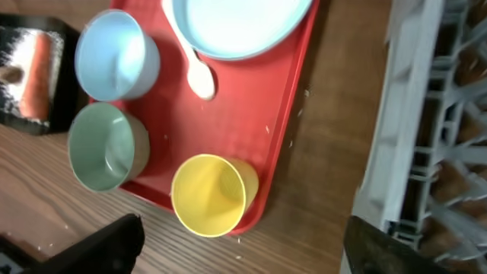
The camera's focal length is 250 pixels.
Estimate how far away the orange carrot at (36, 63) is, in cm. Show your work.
Actual size ≈ 14.4 cm
Endpoints: (33, 118), (39, 34)
Size in pixels = √((39 − 33)² + (118 − 34)²) = 84 px
Depth = focal length × actual size / size in pixels = 250 × 14.4 / 84 = 42.9 cm
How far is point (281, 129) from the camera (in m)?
0.275
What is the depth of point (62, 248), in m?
0.412
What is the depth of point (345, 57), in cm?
26.7
